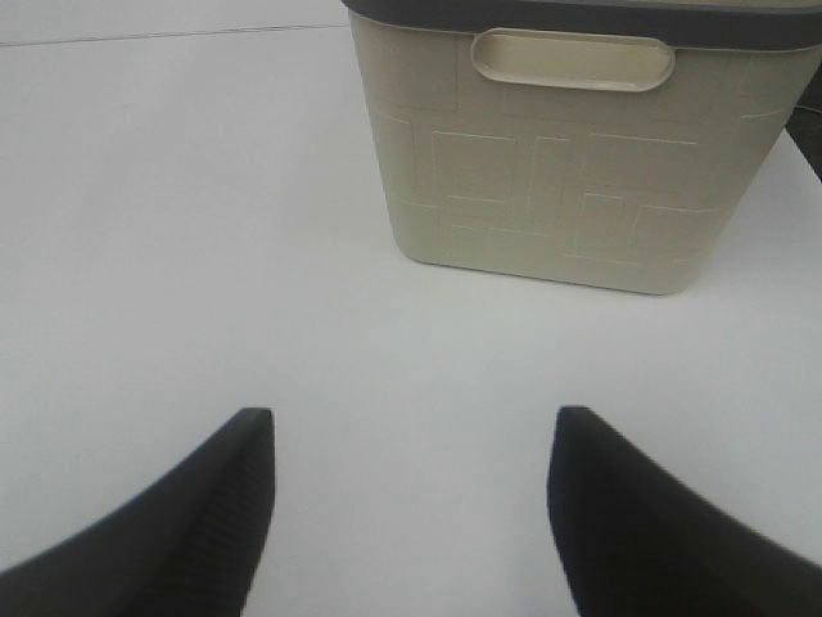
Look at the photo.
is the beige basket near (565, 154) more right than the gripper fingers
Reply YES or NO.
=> YES
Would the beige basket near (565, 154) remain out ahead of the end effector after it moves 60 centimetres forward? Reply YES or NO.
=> NO
